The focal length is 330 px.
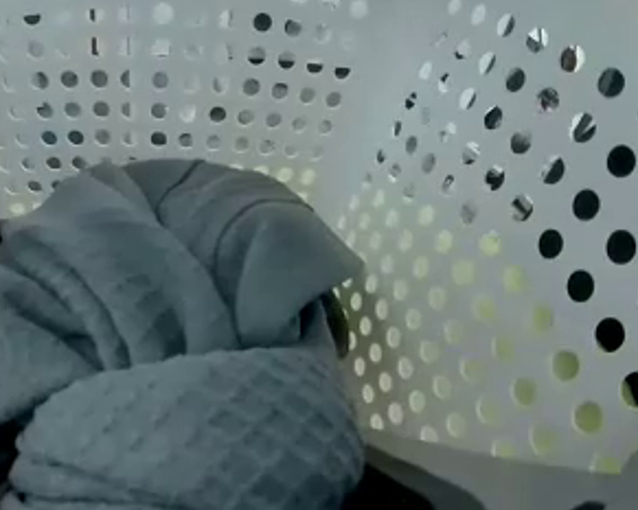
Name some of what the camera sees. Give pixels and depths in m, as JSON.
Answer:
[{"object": "bundled grey waffle-knit cloth", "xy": [169, 438], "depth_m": 0.059}]

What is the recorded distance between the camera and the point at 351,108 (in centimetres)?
19.4

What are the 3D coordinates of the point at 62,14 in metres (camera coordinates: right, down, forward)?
(-0.104, -0.117, 0.101)

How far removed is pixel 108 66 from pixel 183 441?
168 millimetres

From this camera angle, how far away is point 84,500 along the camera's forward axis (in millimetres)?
49

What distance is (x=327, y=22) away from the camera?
0.16m

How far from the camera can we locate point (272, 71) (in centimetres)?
16.5

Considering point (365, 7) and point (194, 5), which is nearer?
point (194, 5)

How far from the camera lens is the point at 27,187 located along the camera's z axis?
0.481 ft

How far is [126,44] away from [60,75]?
0.04 m

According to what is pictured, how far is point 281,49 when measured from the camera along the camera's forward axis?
15.8 centimetres

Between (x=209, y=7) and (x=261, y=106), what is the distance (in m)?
0.06

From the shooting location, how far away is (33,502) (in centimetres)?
4.5

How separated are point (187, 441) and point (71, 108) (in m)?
0.17

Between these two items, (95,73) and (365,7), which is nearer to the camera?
(95,73)

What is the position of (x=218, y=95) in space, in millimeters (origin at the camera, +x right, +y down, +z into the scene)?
(-48, -87, 163)

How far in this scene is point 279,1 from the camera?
140 millimetres
